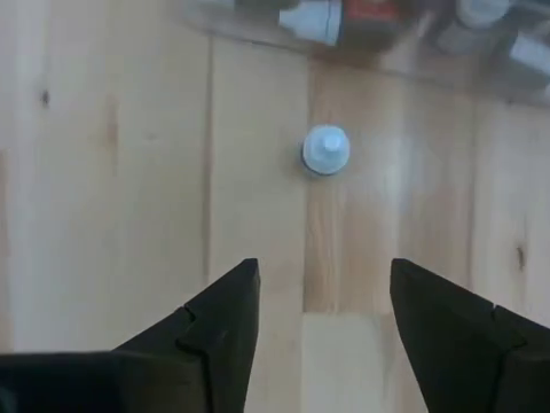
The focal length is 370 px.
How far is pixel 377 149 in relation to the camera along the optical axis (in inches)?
6.72

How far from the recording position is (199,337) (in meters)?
0.063

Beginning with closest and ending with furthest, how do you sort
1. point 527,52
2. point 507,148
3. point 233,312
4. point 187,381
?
1. point 187,381
2. point 233,312
3. point 527,52
4. point 507,148

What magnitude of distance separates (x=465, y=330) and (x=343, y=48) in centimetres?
14.1

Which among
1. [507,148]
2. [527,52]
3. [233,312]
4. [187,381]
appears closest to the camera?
[187,381]

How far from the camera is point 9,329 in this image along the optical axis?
18.0cm

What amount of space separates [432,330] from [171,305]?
0.130 meters

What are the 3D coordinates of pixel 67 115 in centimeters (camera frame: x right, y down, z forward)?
(-9.6, -4.2, 17.4)

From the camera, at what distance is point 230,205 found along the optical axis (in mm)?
174

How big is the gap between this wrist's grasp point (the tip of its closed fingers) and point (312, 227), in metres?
0.065

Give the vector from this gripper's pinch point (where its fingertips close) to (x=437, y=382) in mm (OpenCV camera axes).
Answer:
(20, 19, -31)

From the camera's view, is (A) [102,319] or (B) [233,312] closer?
(B) [233,312]

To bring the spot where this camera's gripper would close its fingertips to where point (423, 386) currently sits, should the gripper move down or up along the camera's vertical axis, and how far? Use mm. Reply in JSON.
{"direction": "down", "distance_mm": 23}

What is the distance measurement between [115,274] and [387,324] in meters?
0.131

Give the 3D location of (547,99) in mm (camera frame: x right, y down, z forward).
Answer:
(126, -50, 166)

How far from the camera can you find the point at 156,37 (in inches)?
6.76

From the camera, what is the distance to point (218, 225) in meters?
0.174

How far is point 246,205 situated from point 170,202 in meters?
0.036

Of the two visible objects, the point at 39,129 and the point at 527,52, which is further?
the point at 39,129

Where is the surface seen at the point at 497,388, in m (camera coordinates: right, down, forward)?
(0.036, 0.029, 0.058)

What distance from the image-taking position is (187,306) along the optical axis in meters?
0.076

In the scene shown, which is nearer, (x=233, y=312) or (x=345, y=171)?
(x=233, y=312)

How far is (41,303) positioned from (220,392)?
5.87 inches

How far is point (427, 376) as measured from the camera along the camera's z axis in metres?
0.082

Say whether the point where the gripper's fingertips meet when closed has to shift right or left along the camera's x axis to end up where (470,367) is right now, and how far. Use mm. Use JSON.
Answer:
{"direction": "right", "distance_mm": 20}

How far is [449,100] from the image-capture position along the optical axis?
0.169 meters

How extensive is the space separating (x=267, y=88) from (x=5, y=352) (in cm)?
18.2
